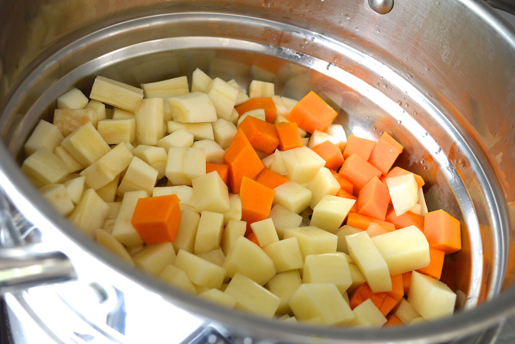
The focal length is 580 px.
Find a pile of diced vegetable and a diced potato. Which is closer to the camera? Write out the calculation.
Pile of diced vegetable: at (247, 201), depth: about 26.4 cm
Diced potato: at (320, 304), depth: about 21.8 cm
Depths: 21.8 < 26.4
Closer: diced potato
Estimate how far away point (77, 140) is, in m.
0.250
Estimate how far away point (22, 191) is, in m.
0.171
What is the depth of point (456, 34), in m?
0.270
